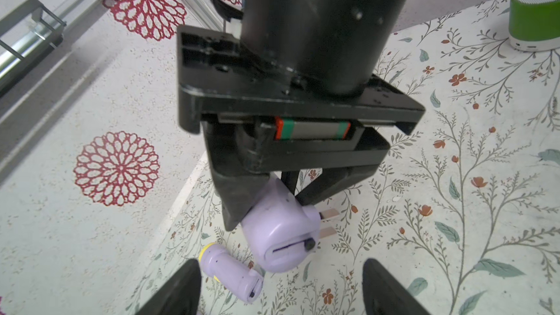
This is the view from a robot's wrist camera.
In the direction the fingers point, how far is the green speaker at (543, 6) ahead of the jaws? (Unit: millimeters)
194 millimeters more.

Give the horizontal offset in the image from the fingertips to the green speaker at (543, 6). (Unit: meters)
Approximately 0.262 meters right.

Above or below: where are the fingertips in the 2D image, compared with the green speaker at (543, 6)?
The fingertips appear below the green speaker at (543, 6) in the 2D image.

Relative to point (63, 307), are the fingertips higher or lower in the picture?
The fingertips are higher in the picture.

